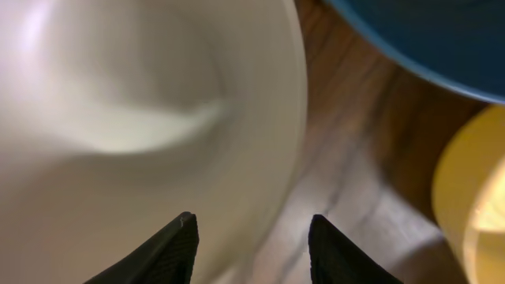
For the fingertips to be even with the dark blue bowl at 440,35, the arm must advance 4.8 cm.
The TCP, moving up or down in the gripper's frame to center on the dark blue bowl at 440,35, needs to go 6.7 cm up.
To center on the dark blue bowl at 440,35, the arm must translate right.
